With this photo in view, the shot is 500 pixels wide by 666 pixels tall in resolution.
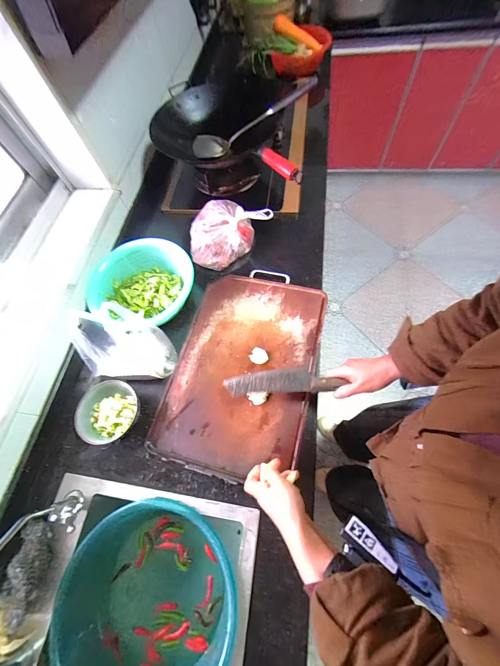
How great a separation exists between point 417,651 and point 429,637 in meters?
0.017

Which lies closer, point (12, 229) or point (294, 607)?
point (294, 607)

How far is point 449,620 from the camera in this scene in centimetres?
18.3

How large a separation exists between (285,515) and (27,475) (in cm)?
53.1

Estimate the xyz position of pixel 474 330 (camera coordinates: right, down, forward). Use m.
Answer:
(0.305, -0.003, 0.363)

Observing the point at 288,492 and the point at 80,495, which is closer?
the point at 288,492

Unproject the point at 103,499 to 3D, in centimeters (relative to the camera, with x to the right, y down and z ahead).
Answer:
(-29.2, 33.2, 53.6)

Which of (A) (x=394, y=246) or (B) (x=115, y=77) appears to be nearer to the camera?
(B) (x=115, y=77)

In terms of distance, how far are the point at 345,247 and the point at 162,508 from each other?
164.9cm

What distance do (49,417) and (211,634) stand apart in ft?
1.743

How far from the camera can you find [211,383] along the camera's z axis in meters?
0.582

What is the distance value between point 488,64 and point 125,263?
2058 mm

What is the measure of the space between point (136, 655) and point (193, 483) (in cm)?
30.7

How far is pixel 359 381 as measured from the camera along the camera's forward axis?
466 millimetres

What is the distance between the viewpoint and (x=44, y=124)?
59.9 centimetres

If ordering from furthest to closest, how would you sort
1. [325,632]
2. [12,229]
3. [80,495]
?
1. [12,229]
2. [80,495]
3. [325,632]

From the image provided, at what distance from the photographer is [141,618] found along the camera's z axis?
19.91 inches

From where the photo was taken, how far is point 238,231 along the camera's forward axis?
73.1 centimetres

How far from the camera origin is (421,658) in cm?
23.3

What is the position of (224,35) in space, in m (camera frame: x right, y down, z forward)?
(-0.121, -1.449, 1.313)

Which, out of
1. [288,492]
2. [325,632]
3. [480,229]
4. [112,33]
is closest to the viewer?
[325,632]

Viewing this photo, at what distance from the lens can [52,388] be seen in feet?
1.963

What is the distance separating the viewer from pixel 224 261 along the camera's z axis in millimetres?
719
